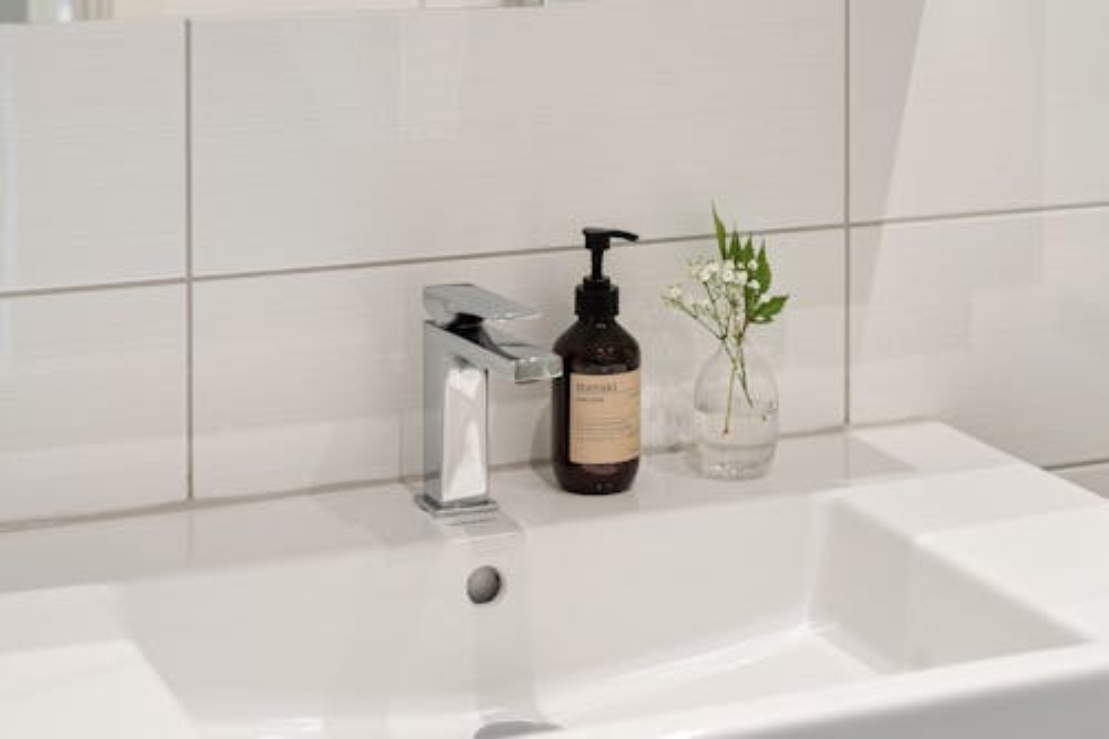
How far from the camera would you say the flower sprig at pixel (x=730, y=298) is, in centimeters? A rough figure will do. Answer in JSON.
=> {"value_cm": 237}
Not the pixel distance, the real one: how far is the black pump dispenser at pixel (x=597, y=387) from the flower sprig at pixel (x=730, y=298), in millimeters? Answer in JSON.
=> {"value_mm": 145}
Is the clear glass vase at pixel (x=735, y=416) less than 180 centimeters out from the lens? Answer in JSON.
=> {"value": false}
